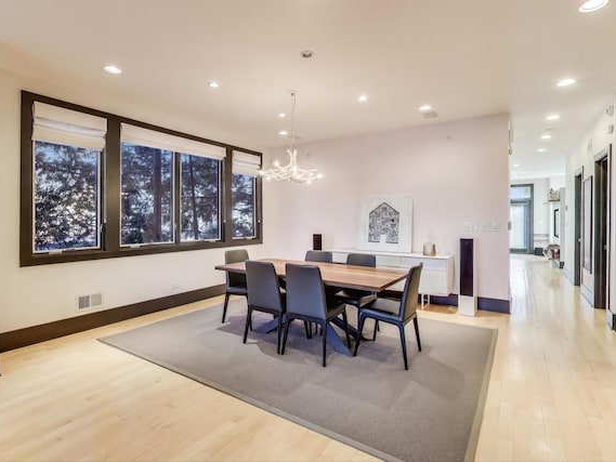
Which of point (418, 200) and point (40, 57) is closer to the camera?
point (40, 57)

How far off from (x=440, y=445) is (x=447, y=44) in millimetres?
2961

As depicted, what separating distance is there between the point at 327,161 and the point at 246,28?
384cm

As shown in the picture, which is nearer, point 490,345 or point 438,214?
point 490,345

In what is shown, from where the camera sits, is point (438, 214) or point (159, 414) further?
point (438, 214)

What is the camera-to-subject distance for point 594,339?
147 inches

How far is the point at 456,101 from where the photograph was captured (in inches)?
167

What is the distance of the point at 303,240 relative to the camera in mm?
6695

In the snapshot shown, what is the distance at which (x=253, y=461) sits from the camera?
1870mm

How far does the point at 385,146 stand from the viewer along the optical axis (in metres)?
5.74

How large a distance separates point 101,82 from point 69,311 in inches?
102

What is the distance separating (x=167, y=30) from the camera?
8.73 ft

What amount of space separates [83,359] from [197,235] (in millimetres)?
2714

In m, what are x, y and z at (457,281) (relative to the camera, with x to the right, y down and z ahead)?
(2.27, 0.77, 5.18)

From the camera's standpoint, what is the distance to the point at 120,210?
4508 mm

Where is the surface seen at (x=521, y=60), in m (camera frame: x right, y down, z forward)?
(1.95, -1.57, 3.13)

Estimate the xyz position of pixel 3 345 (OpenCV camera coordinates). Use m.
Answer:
(-3.04, 1.15, 3.41)

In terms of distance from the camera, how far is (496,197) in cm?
484

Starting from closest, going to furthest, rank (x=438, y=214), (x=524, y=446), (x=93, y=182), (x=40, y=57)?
(x=524, y=446) < (x=40, y=57) < (x=93, y=182) < (x=438, y=214)

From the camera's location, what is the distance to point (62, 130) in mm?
3870

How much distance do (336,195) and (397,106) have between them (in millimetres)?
2180

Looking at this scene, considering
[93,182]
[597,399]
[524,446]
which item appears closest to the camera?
[524,446]

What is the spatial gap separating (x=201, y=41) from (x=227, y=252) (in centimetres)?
259
